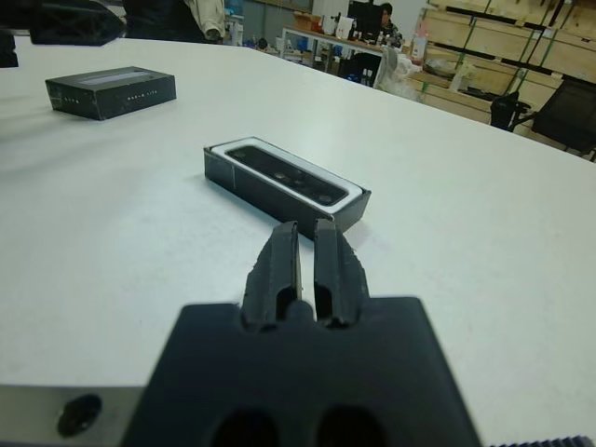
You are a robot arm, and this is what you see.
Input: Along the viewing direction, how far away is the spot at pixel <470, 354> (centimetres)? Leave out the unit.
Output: 12.1
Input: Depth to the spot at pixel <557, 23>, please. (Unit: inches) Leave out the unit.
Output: 85.2
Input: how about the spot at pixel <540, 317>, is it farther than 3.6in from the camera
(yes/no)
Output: yes
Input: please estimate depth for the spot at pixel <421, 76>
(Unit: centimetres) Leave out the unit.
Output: 274.3
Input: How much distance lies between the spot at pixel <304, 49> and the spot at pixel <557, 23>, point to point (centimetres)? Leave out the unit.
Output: 336.6
